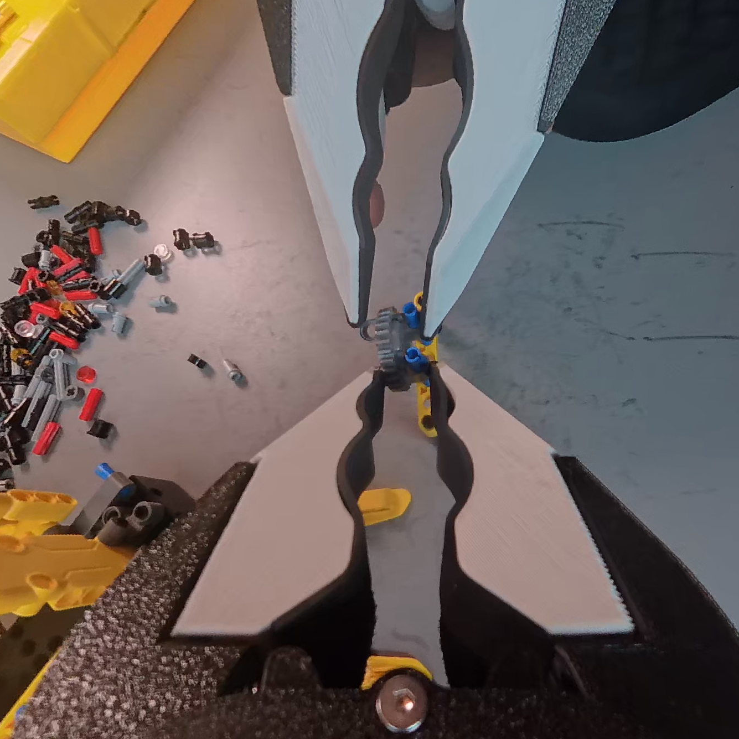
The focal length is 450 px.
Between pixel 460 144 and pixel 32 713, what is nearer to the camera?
pixel 32 713

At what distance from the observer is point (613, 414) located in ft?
0.53

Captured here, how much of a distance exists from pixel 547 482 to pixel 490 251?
0.14 meters

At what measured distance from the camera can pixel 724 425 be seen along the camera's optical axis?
147 mm

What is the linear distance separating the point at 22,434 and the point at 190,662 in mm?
221

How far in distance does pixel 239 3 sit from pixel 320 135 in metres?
0.24

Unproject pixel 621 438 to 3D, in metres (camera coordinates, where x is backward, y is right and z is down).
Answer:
(-0.156, 0.095, 0.026)

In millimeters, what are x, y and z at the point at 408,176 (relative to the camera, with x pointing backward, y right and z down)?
(-227, 21, -91)

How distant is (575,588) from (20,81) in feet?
1.03

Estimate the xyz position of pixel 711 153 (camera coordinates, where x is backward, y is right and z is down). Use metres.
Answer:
(-0.187, 0.147, -0.091)

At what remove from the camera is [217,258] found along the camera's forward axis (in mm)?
241

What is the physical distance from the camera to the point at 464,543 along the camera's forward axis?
0.07 m

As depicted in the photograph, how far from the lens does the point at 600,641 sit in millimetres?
56

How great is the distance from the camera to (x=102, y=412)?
0.742 ft

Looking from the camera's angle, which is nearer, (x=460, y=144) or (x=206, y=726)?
(x=206, y=726)

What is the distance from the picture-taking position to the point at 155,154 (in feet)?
0.92

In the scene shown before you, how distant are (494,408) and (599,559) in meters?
0.05

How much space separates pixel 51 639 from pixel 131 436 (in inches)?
3.34

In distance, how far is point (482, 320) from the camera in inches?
7.45

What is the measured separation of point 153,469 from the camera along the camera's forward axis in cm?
20.7
